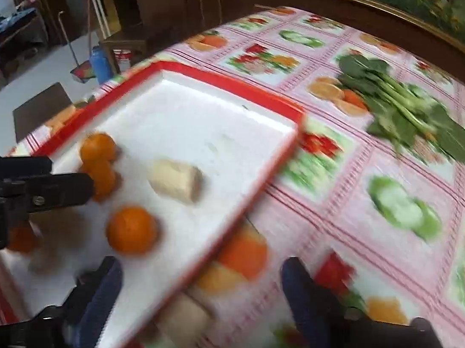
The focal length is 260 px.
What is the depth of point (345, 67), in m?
0.302
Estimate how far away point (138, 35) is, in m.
1.240
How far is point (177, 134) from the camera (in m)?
0.256
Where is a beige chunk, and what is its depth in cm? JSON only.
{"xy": [173, 179], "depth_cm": 19.2}
